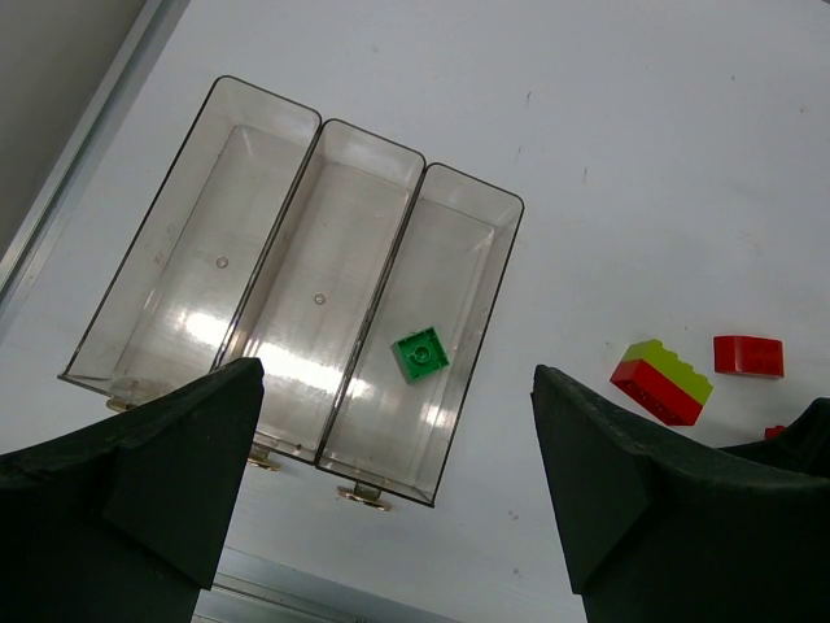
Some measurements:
Scanning the image right to left, which of the red lego near (739, 353) or the small green lego near (422, 356) would the arm reach last?
the small green lego
If the box drawn around the small green lego near (422, 356) is expanded until it covers the red lego near (739, 353) too, which vertical edge of the box stays where it was, the left or right one?
left
If the small green brick near (650, 351) were pushed sideways toward the image's middle, would it go left or right?
left
